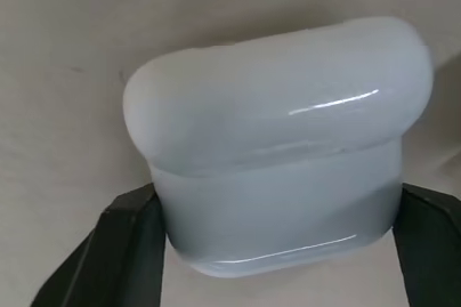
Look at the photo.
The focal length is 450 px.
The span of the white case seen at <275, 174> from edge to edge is 0.046 metres.
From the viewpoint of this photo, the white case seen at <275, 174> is 0.081 metres away.
